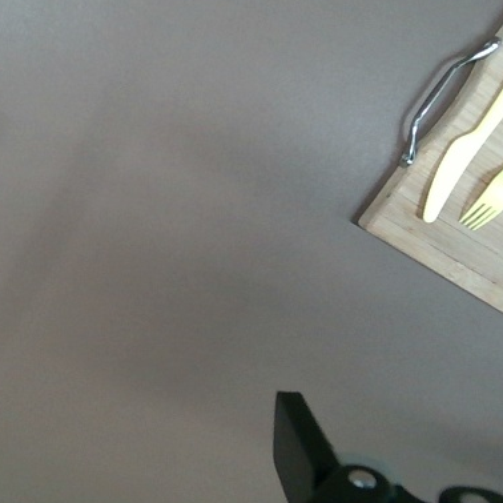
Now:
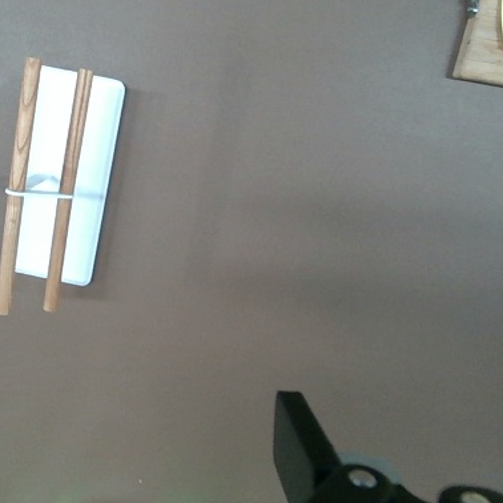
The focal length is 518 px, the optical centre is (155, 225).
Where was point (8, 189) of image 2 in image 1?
out of view
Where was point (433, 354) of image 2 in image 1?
[226, 492]
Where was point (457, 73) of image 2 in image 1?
[363, 223]
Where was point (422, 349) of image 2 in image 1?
[217, 485]
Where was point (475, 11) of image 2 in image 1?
[409, 163]
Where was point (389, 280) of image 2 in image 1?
[208, 411]
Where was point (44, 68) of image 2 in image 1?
out of view
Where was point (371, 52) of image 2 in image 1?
[280, 162]
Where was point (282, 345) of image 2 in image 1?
[68, 443]
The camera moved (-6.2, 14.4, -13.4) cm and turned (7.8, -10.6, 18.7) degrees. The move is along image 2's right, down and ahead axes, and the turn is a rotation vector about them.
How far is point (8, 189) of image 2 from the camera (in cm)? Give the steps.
Same point in image 1: out of view, so can't triangulate
Depth by eye ≈ 46.1 cm
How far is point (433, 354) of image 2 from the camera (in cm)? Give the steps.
Same point in image 1: (226, 492)
Lens distortion: small
Without the rotation = (226, 492) rotated by (-7.8, 10.6, -18.7) degrees = (445, 548)
Disparity in y = 548 − 354 = 194 px
Pixels from centre = 548 − 225 = 323 px
Depth = (focal length × move down − pixels from centre × move ahead) / disparity = (518 × 14.4 − 323 × (-13.4)) / 194 = (7459.2 − (-4328.2)) / 194 = 11787.4 / 194 = 60.8 cm
